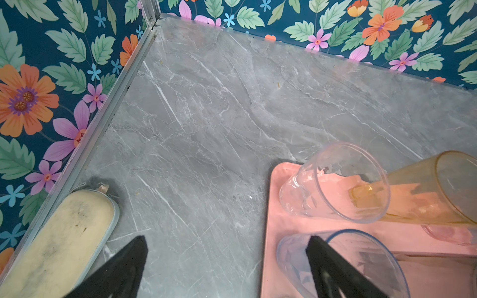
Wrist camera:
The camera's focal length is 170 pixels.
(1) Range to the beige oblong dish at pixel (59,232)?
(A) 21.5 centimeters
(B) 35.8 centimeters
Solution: (A)
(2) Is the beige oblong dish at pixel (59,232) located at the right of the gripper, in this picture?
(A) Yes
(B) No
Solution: (B)
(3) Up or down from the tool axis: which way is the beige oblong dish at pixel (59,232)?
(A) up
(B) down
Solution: (B)
